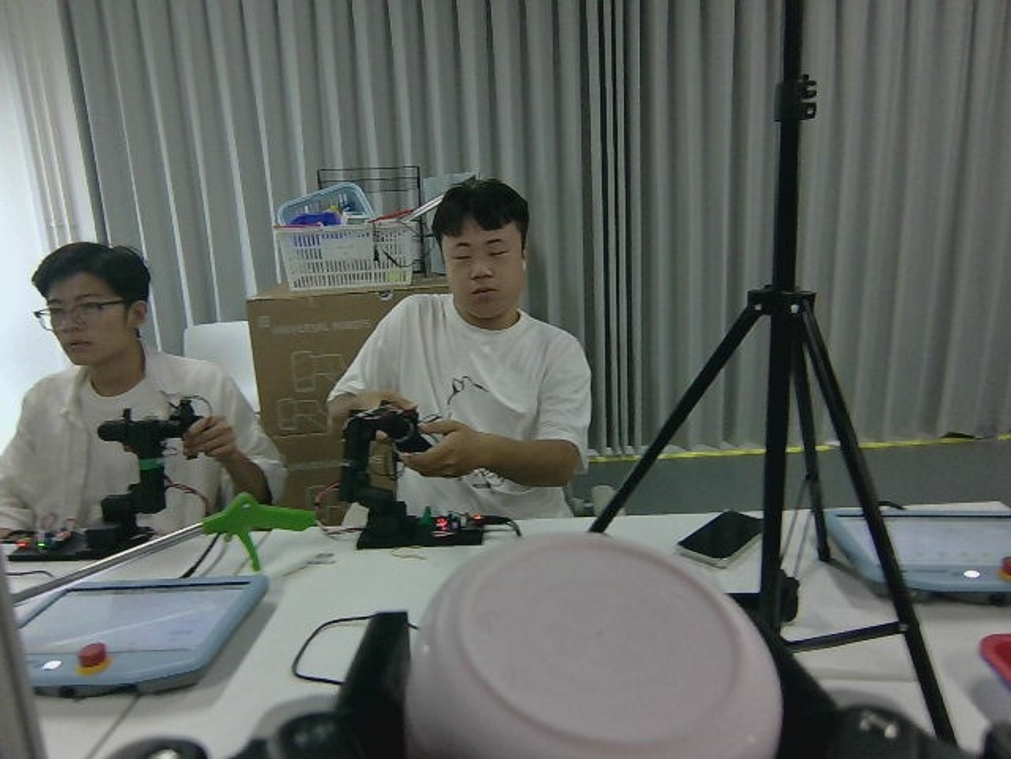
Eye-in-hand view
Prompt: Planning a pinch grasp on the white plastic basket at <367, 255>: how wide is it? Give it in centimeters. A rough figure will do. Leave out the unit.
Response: 22

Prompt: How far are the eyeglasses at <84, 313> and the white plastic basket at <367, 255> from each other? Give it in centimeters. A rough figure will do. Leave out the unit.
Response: 129

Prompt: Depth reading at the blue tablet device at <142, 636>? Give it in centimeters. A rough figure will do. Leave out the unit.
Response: 87

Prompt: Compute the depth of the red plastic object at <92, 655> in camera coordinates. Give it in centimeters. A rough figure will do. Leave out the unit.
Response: 81

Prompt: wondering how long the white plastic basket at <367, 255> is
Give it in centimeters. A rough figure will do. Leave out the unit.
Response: 46

